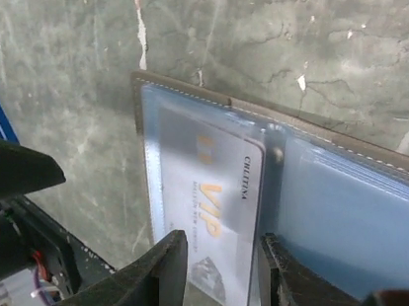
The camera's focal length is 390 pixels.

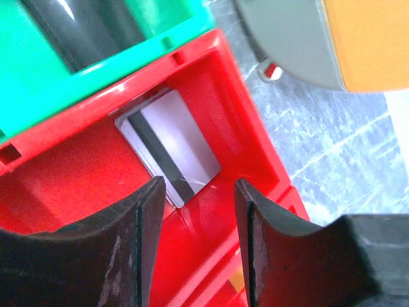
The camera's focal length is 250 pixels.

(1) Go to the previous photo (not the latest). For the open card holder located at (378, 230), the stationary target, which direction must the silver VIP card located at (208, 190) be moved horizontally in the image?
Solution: right
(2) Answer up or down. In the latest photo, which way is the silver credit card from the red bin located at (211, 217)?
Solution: up
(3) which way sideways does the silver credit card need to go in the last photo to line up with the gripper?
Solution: right
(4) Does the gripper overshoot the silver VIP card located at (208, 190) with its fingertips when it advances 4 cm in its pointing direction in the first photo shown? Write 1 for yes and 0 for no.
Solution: 1
